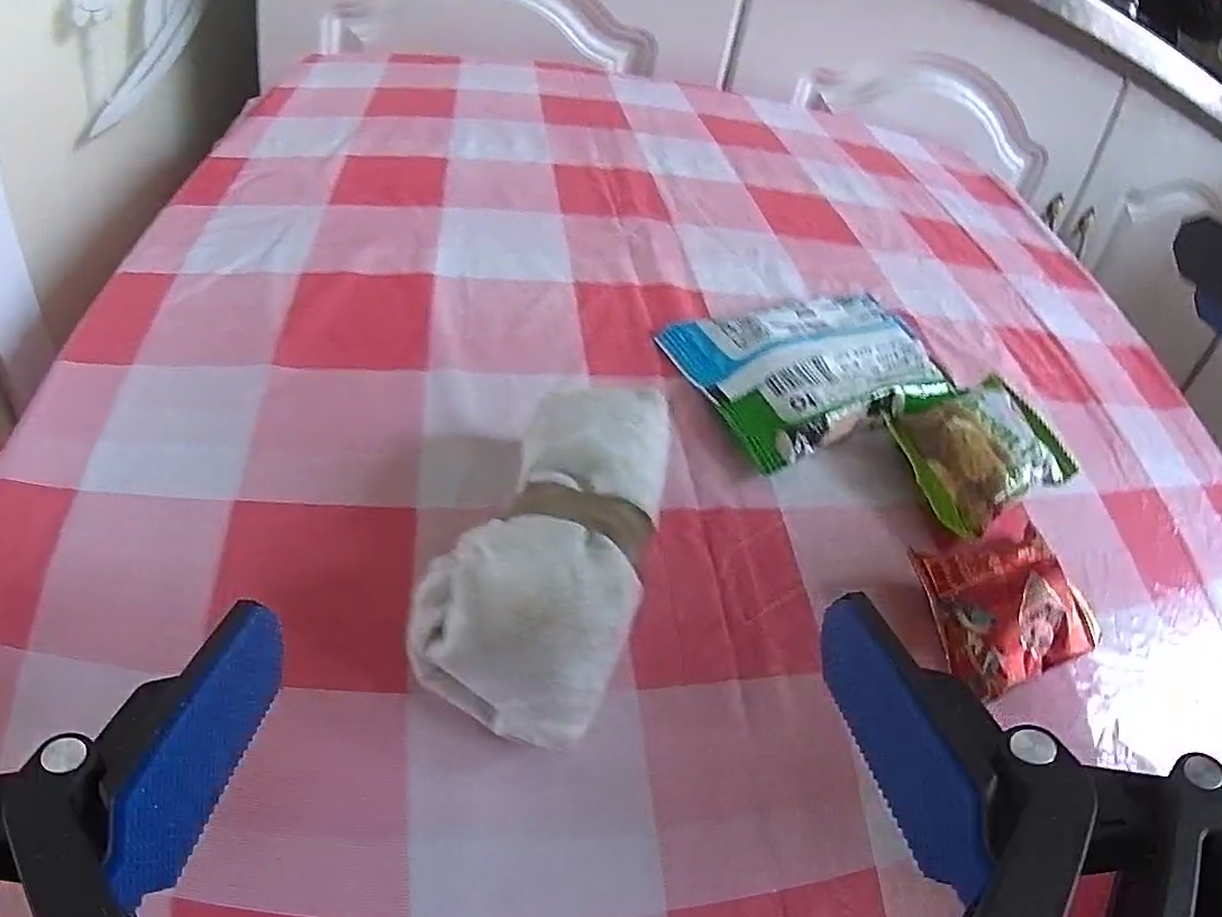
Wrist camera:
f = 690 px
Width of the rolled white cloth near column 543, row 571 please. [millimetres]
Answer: approximately 39 millimetres
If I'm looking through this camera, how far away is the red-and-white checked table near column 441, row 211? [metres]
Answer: approximately 0.309 metres
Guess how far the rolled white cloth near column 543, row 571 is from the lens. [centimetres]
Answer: approximately 14.3 centimetres
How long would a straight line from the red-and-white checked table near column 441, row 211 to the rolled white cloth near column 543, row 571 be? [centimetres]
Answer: approximately 21.4 centimetres
